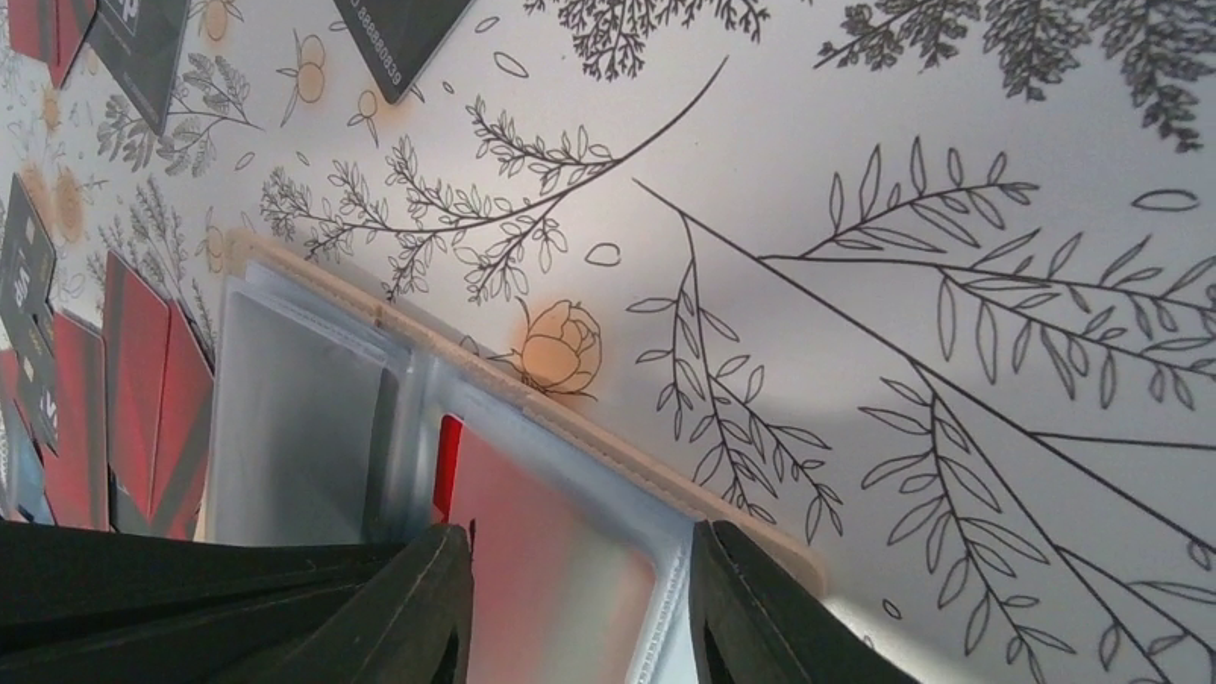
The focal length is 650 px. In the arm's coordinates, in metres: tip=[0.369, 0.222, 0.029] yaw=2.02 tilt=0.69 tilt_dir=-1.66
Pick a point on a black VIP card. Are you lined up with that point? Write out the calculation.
Black VIP card: pixel (143, 17)
Spot straight below the gripper: (637, 526)
Gap right in the picture ≈ -0.176 m
Gap up in the picture ≈ 0.118 m
Picture right, in the arm's axes = (cos(yaw), sin(yaw)) = (cos(2.02), sin(2.02)) = (-0.434, 0.901)
Picture up, in the arm's axes = (-sin(yaw), cos(yaw)) = (-0.901, -0.434)
Move = gap right · picture right + gap up · picture up = -0.176 · (-0.434, 0.901) + 0.118 · (-0.901, -0.434) = (-0.030, -0.210) m
Goal = tip + move = (0.369, 0.222) + (-0.030, -0.210) = (0.339, 0.012) m
Length of the move = √((-0.030)² + (-0.210)²) = 0.212 m
Lined up (within 0.02 m)? 0.212 ≥ 0.02, so no
